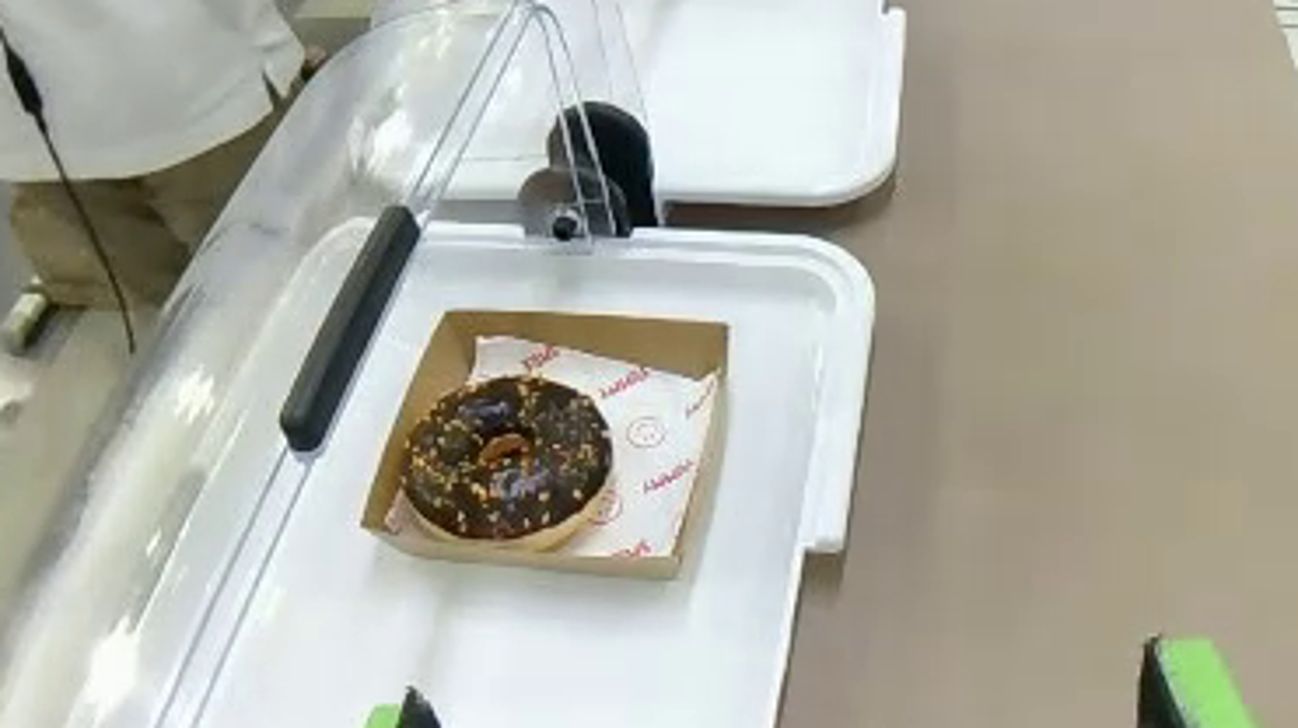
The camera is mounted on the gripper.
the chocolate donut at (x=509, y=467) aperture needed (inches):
3.5
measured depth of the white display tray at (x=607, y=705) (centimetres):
48.0
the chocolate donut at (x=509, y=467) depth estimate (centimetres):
54.5
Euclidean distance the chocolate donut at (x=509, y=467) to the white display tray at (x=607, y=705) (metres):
0.118
